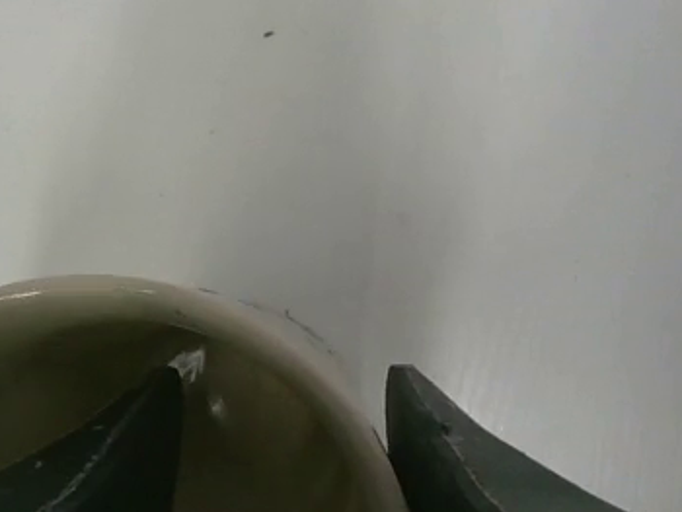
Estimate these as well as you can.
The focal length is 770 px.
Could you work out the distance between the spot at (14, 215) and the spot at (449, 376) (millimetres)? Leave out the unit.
148
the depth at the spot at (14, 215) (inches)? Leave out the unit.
9.5
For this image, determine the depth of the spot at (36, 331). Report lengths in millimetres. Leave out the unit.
120
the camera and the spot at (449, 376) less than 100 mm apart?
No.
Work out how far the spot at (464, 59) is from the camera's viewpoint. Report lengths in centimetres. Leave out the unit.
24.2
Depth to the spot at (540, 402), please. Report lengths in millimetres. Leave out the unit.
238
